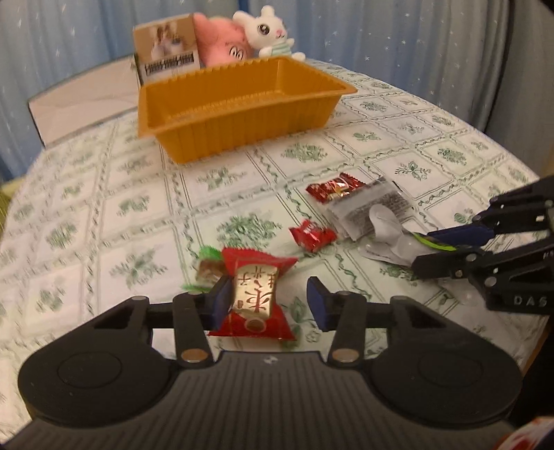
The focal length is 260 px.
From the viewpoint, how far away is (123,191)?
10.38 inches

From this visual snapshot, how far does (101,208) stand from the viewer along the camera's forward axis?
0.806 feet

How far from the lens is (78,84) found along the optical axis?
1.199ft

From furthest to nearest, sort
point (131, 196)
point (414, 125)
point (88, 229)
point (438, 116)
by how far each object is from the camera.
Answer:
point (438, 116)
point (414, 125)
point (131, 196)
point (88, 229)

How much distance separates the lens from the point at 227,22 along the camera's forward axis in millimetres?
472

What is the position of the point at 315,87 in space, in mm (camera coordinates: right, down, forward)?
(69, -200, 354)

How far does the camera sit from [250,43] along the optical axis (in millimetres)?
489

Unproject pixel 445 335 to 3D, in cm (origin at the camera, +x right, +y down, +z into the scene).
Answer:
(5.3, 3.5, 5.9)

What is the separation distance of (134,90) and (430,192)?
551mm

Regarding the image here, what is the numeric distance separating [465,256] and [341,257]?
0.09m

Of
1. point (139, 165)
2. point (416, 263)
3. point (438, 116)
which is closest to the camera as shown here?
point (416, 263)

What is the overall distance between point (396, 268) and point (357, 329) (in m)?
0.13

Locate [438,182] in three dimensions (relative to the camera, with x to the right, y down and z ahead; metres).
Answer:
(0.191, -0.041, 0.247)

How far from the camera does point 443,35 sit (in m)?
0.70

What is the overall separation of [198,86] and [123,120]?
0.568 ft

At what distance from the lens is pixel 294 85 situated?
39.8 cm

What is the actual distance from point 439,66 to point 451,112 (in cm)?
23.2

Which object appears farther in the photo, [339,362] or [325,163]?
[325,163]

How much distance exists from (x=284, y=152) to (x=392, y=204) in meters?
0.14

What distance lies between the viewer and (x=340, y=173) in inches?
9.57

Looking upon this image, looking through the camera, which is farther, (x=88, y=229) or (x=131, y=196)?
(x=131, y=196)

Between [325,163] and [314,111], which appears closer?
[325,163]

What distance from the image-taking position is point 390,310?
0.279 feet
